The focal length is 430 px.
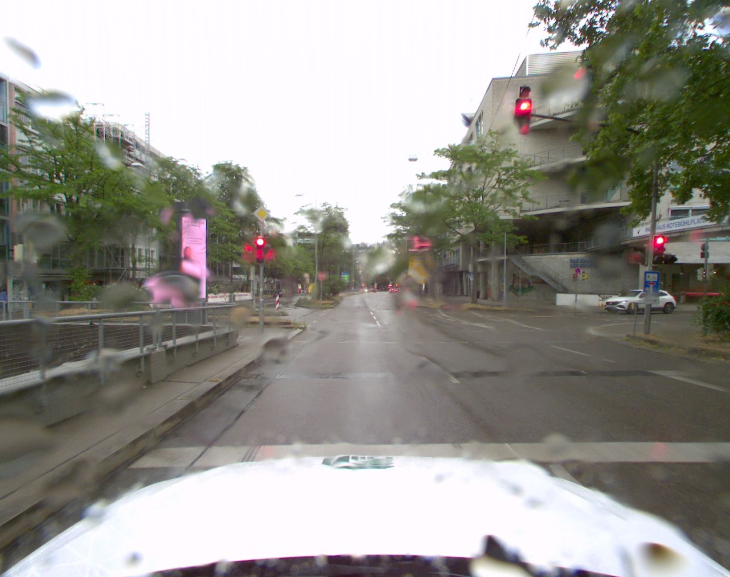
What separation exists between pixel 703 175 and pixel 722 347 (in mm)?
9366

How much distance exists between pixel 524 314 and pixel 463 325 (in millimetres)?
10557

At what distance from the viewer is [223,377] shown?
280 inches

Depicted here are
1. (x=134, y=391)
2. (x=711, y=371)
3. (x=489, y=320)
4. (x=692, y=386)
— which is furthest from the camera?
(x=489, y=320)

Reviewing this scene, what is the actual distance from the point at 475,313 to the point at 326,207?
24.1 meters

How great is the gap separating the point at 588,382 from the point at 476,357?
10.3 feet

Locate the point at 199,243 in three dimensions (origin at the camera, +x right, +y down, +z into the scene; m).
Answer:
(-6.92, -1.83, 17.79)

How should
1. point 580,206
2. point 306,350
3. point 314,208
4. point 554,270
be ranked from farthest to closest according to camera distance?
point 314,208 → point 554,270 → point 580,206 → point 306,350

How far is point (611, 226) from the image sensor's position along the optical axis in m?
41.3

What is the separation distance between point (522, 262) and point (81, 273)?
3800 cm

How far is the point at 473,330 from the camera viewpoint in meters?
17.3

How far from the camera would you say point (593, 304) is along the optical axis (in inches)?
1468

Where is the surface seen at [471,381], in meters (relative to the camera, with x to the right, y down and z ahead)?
(1.82, 1.57, 7.48)

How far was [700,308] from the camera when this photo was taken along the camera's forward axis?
12.1m

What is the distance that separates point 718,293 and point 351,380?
10716mm

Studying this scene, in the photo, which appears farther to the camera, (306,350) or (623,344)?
(623,344)

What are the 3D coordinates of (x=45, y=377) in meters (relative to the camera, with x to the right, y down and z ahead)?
(-3.27, 0.90, 4.30)

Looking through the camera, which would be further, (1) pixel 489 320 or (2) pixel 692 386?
(1) pixel 489 320

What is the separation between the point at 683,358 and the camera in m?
10.0

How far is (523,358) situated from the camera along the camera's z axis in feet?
33.0

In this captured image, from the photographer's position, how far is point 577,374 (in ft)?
25.9

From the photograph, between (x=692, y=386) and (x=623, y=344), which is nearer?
(x=692, y=386)

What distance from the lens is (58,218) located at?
2765 cm
